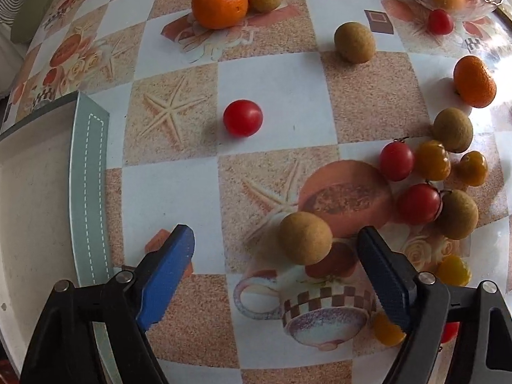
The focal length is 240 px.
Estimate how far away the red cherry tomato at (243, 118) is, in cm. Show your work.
True size: about 2.0 cm
Edges: (223, 118), (263, 118)
Apparent size = 263 - 223 = 40 px
Depth = focal length * true size / apparent size = 240 * 2.0 / 40 = 12.0 cm
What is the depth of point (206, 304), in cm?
10.6
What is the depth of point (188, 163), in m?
0.12
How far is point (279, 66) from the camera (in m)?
0.14
